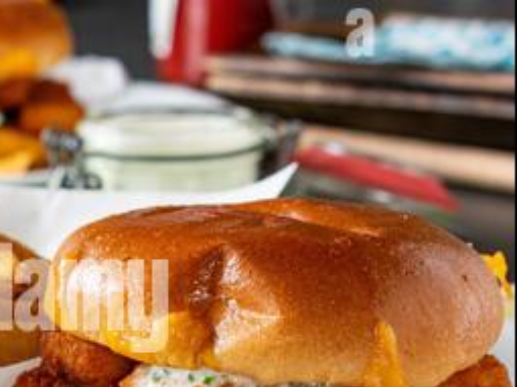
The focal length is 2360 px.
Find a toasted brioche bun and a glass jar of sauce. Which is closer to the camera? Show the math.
Toasted brioche bun: at (288, 292), depth ≈ 56.1 cm
Glass jar of sauce: at (177, 148), depth ≈ 87.9 cm
Compare the depths: 56.1 < 87.9
Closer: toasted brioche bun
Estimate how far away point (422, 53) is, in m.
1.071
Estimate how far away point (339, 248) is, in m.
0.571
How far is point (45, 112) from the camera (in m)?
1.047
